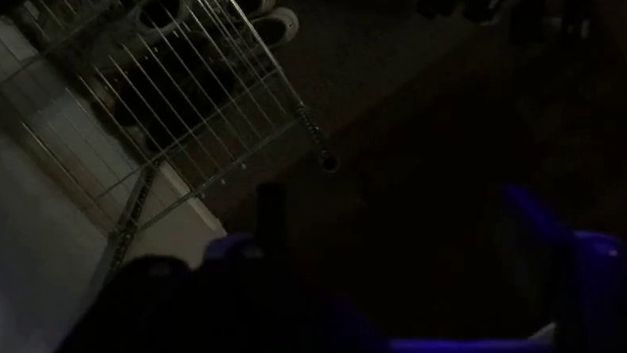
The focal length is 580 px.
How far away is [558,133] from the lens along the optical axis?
208.6 centimetres

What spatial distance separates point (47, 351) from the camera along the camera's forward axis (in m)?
0.762

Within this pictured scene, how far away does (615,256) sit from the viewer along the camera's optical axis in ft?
0.404

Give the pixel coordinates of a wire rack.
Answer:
(223, 173)

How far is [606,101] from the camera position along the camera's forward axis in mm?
2065

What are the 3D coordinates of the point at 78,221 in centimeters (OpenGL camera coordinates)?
(-43.0, -8.1, -105.0)

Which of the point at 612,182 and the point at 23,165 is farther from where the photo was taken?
the point at 612,182

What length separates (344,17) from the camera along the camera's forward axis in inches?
73.87

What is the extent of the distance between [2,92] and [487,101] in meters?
1.524

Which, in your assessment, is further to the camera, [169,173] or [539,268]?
[169,173]

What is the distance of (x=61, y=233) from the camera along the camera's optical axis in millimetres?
973

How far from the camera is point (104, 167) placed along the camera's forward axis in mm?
1265

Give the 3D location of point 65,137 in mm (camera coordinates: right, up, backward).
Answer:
(-506, 80, -1170)

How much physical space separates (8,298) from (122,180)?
56.3cm

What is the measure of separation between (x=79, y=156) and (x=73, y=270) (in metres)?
0.324

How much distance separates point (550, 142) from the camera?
2.093 m

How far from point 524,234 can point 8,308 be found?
763mm

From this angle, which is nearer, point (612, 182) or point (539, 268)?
point (539, 268)
